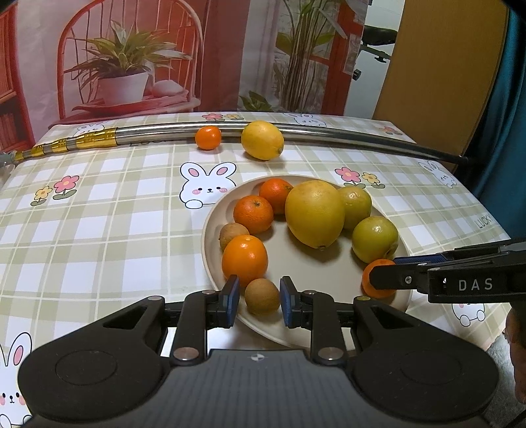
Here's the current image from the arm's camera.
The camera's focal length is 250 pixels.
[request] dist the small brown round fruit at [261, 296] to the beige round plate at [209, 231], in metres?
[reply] Roughly 0.08 metres.
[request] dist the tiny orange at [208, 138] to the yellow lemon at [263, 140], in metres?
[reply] Roughly 0.07 metres.
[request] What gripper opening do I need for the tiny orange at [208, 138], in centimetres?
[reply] I'd put it at 4 centimetres.
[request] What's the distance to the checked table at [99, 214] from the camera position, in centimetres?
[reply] That's 22 centimetres.
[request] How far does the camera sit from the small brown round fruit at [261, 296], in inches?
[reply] About 5 inches.
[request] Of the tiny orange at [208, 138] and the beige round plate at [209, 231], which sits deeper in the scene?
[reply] The tiny orange, it's more distant.
